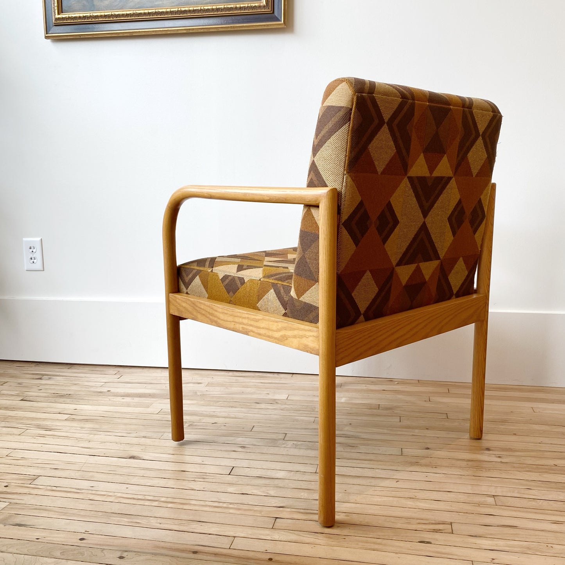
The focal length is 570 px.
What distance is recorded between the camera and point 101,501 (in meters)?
1.16

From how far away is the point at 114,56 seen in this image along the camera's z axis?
1.92 m

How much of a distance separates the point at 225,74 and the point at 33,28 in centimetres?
70

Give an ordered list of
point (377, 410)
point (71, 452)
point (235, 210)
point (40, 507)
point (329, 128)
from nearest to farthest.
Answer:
point (329, 128) < point (40, 507) < point (71, 452) < point (377, 410) < point (235, 210)

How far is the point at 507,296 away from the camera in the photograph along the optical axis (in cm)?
184

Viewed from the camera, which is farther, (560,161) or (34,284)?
(34,284)

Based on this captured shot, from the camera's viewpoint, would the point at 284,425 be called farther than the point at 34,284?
No

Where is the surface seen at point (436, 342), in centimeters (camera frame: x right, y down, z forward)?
(51, 20, 188)

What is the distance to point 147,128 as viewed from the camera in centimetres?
194

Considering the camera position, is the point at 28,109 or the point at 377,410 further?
the point at 28,109

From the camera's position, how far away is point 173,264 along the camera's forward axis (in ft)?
4.43

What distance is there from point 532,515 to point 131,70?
5.73 feet

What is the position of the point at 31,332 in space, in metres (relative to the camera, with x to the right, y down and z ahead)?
(-0.93, 0.19, 2.10)

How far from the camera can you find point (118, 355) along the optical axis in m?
2.06

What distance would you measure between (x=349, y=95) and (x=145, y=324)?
52.9 inches

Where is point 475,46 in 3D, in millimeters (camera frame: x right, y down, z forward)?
(591, -723, 1731)

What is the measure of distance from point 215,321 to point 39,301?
1.12 metres

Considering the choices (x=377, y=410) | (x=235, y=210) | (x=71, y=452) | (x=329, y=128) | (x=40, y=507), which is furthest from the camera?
(x=235, y=210)

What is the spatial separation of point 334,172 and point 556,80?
114 centimetres

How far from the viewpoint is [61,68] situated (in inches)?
77.2

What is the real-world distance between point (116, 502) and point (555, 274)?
1.45 metres

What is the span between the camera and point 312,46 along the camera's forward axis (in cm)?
180

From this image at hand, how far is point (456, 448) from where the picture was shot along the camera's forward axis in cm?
139
